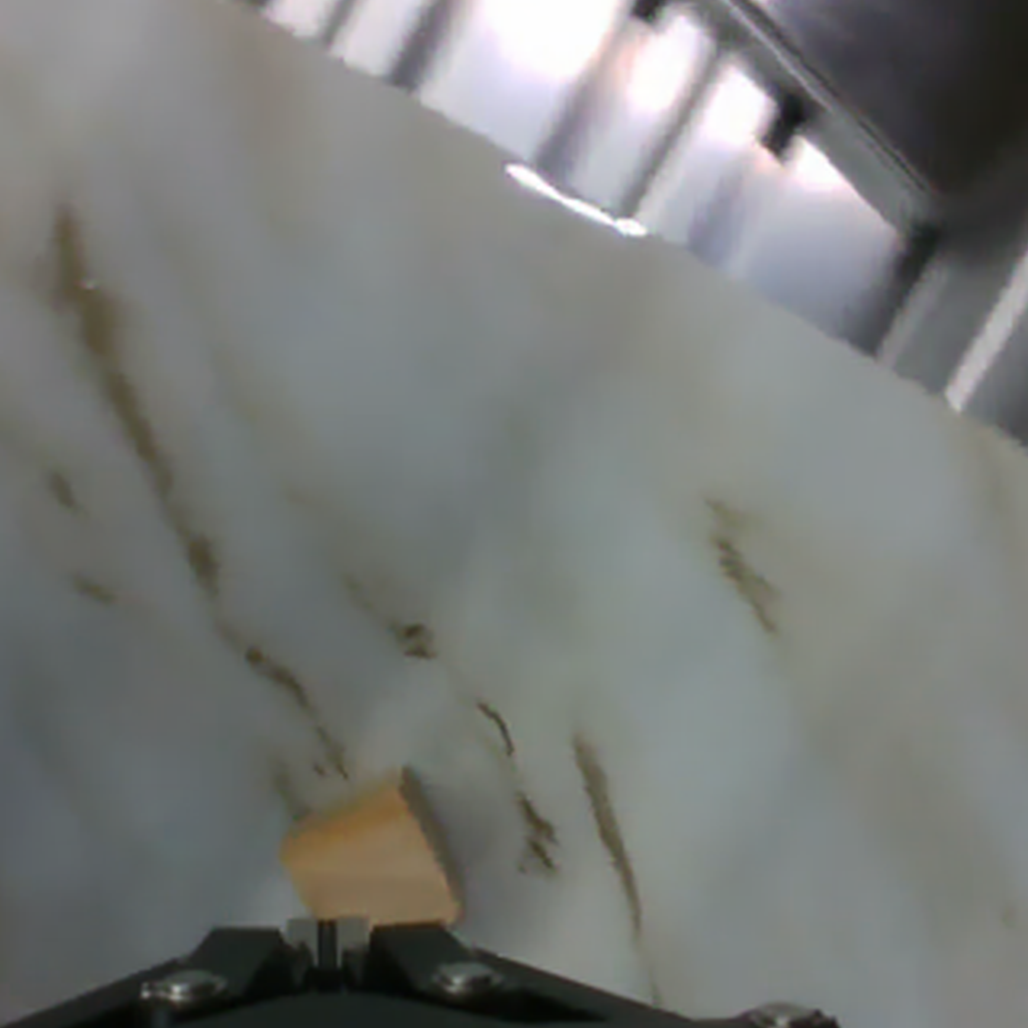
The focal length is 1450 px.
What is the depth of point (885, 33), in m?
0.311
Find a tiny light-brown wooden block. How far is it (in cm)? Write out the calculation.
Position in the image: (361, 852)
Edges: (307, 904), (438, 843)
Apparent size = √((438 - 307)² + (904 - 843)²) = 145 px
Real size ≈ 3.1 cm
Depth = focal length × real size / apparent size = 1450 × 3.1 / 145 = 31.0 cm
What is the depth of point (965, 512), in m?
0.323
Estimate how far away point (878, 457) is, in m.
0.324
